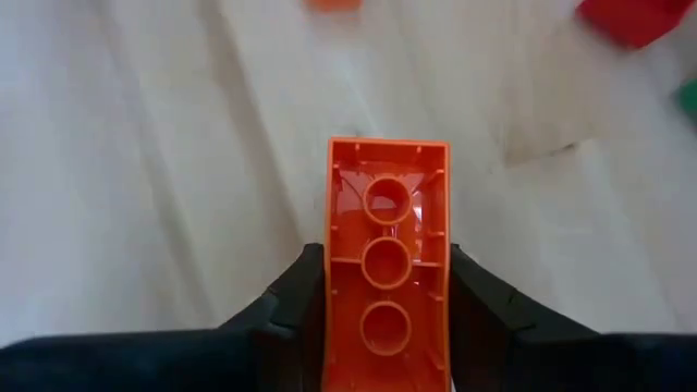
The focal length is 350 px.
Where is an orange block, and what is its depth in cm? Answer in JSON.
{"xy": [388, 174], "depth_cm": 9.7}
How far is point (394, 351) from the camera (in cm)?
8.2
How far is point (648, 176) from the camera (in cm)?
15.4
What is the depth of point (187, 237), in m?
0.14
